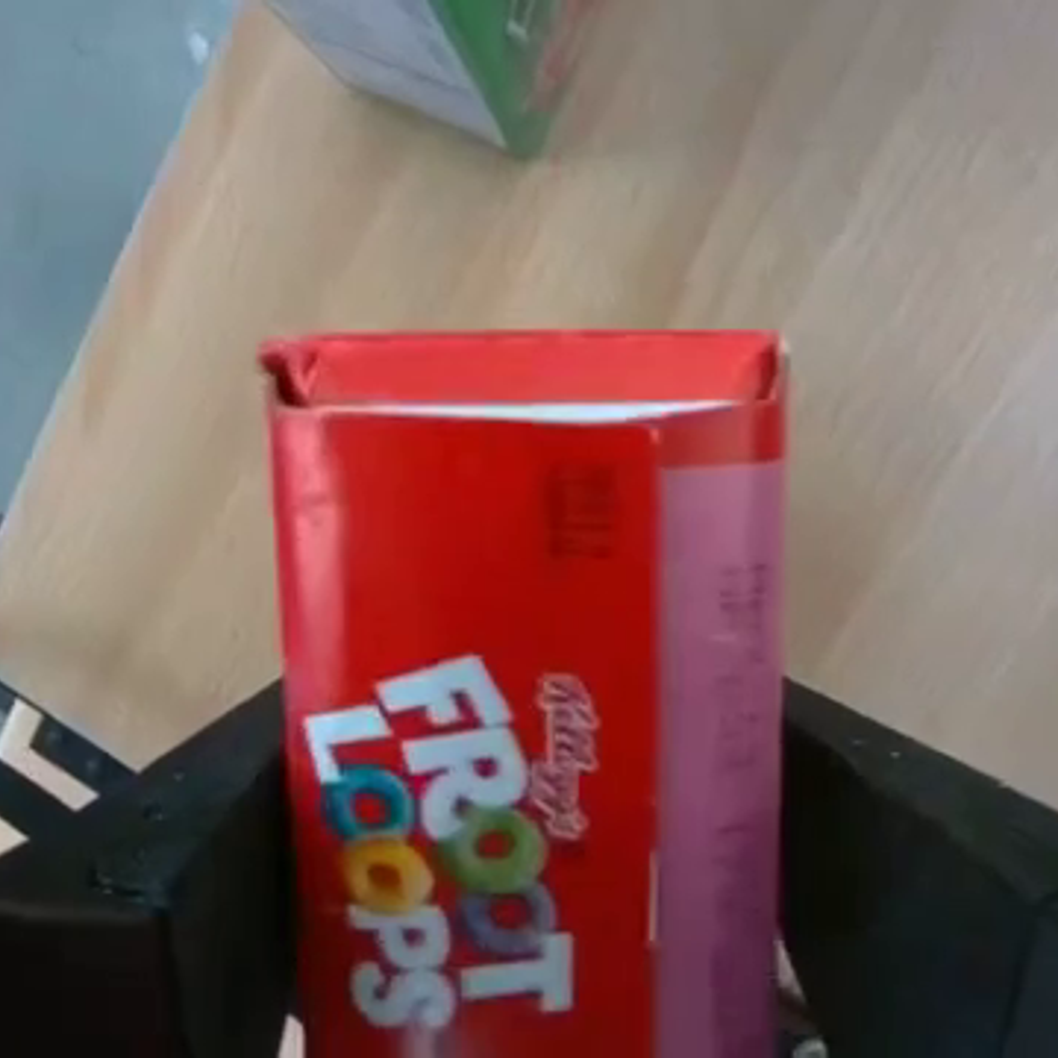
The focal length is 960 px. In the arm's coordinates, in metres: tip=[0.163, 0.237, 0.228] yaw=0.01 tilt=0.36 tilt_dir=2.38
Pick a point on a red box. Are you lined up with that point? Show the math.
Red box: at (533, 474)
Going straight down, the gripper lands at: (534, 704)
Gap right in the image ≈ 0.006 m
Gap up in the image ≈ 0.027 m
Image right, in the arm's axes = (cos(yaw), sin(yaw)) = (cos(0.01), sin(0.01)) = (1.000, 0.010)
Image up, in the arm's axes = (-sin(yaw), cos(yaw)) = (-0.010, 1.000)
Move = gap right * image right + gap up * image up = 0.006 * (1.000, 0.010) + 0.027 * (-0.010, 1.000) = (0.006, 0.027) m
Target = tip + move = (0.163, 0.237) + (0.006, 0.027) = (0.169, 0.264) m
Distance to move = sqrt(0.006^2 + 0.027^2) = 0.028 m
Lined up (within 0.02 m)? 0.028 >= 0.02, so no
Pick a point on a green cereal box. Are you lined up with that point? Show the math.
Green cereal box: at (468, 60)
Going straight down, the gripper lands at: (534, 704)
Gap right in the image ≈ -0.014 m
Gap up in the image ≈ 0.081 m
Image right, in the arm's axes = (cos(yaw), sin(yaw)) = (cos(0.01), sin(0.01)) = (1.000, 0.010)
Image up, in the arm's axes = (-sin(yaw), cos(yaw)) = (-0.010, 1.000)
Move = gap right * image right + gap up * image up = -0.014 * (1.000, 0.010) + 0.081 * (-0.010, 1.000) = (-0.015, 0.081) m
Target = tip + move = (0.163, 0.237) + (-0.015, 0.081) = (0.148, 0.318) m
Distance to move = sqrt((-0.015)^2 + 0.081^2) = 0.082 m
Lined up (within 0.02 m)? 0.082 >= 0.02, so no
